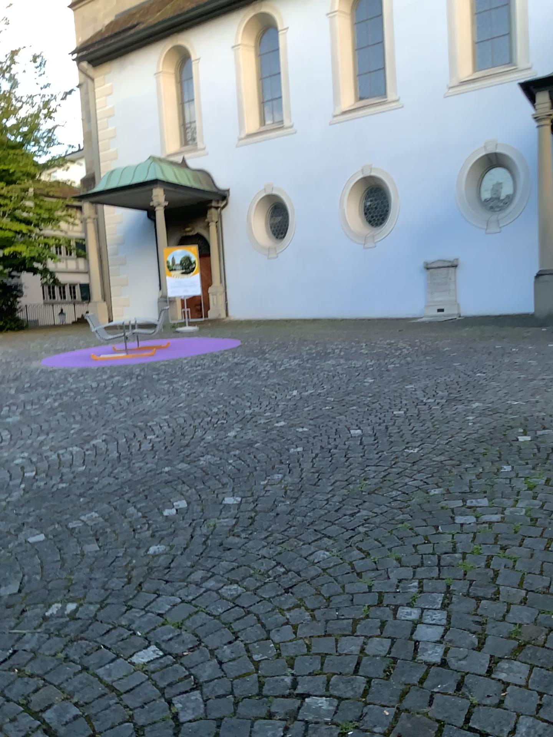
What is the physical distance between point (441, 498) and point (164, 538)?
4.68ft

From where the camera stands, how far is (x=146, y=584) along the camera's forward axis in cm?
259

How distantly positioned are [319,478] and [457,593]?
156 cm

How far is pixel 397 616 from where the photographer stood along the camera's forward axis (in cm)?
213

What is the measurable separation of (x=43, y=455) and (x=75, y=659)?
2.94m

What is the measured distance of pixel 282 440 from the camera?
185 inches

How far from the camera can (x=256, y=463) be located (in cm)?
417

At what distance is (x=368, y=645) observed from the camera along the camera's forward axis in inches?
78.3

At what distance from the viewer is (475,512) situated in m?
2.92

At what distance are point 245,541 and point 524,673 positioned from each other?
4.74ft

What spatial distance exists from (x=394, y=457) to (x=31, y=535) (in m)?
2.20

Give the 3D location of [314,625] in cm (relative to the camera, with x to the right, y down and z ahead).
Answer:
(14, 93, 214)

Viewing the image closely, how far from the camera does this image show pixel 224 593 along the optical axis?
96.2 inches

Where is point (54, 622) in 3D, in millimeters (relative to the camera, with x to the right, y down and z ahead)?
(-850, 1008, 2359)

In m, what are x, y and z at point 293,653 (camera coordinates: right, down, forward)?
(0.06, 0.96, 2.00)

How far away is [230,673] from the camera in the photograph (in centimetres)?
194

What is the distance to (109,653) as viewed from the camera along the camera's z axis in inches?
83.5
